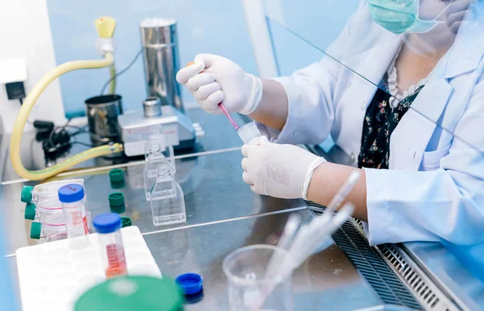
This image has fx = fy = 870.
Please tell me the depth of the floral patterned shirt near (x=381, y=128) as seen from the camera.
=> 166.4 cm
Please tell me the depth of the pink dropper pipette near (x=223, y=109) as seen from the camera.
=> 162.1 cm
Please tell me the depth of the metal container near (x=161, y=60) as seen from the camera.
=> 188.8 cm
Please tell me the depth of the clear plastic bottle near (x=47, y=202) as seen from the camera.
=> 149.2 cm
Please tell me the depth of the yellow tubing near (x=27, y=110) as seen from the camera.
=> 171.2 cm
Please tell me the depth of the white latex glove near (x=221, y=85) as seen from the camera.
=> 165.5 cm
